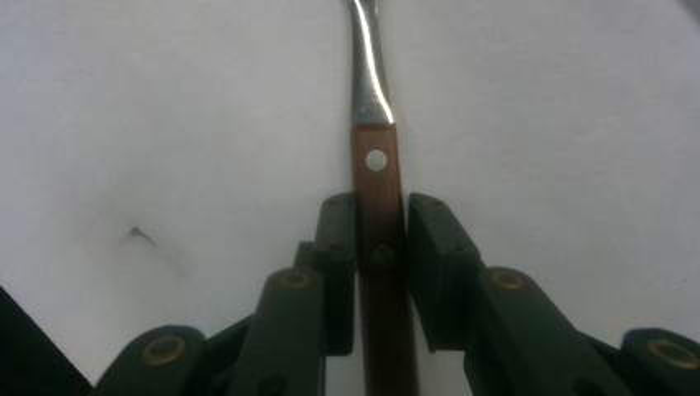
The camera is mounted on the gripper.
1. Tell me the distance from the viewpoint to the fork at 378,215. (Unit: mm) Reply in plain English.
About 87 millimeters.
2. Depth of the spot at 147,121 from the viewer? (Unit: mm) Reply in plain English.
It's 112 millimeters away.
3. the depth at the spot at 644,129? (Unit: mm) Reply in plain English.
107 millimeters or so.
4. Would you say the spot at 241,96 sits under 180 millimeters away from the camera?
Yes
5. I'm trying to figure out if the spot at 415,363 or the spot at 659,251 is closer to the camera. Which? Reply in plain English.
I'd say the spot at 415,363.
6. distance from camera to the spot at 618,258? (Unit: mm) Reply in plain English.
About 109 millimeters.
